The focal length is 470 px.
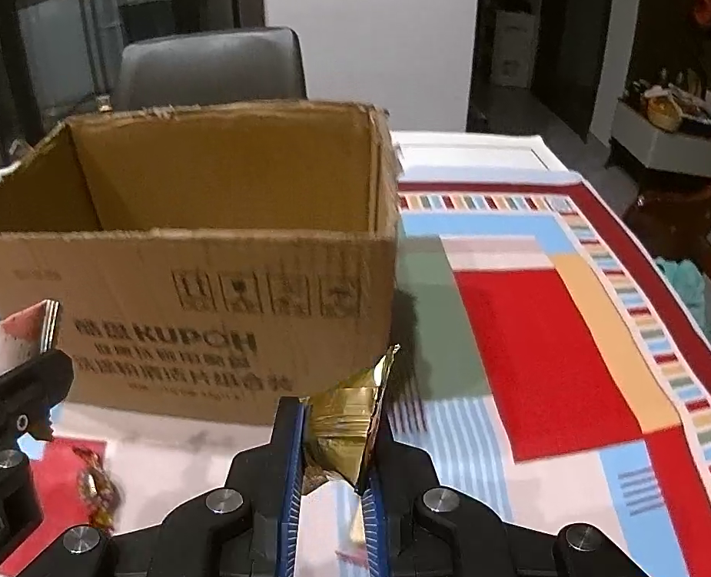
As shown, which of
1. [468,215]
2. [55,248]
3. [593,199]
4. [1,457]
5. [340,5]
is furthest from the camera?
[340,5]

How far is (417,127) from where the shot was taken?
138.7cm

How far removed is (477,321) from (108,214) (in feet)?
1.006

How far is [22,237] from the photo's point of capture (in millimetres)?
183

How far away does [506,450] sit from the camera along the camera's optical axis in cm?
27.3

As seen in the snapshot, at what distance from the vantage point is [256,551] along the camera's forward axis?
0.066 m

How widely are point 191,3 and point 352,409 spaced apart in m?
1.447

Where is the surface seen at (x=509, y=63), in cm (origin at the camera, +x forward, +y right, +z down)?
(310.5, 116.2, -165.4)

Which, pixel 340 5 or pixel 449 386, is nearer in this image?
pixel 449 386

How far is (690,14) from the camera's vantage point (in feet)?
5.477

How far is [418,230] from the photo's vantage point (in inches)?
17.98

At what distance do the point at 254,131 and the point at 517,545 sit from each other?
0.955 ft

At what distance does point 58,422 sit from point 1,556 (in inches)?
9.65

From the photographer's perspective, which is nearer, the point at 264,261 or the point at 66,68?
the point at 264,261

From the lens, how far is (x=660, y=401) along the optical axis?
0.293m

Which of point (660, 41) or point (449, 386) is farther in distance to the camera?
point (660, 41)

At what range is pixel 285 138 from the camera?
30.3 centimetres

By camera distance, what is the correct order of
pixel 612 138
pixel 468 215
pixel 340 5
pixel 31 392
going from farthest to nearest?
pixel 612 138, pixel 340 5, pixel 468 215, pixel 31 392

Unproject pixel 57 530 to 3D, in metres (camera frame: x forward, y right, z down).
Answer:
(0.213, -0.174, 0.145)

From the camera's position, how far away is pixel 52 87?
1.296 metres

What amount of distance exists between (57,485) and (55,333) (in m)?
0.164

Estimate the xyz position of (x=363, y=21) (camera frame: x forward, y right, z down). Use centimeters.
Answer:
(116.5, 3.1, -73.5)

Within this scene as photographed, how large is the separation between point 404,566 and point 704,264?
2.682 feet
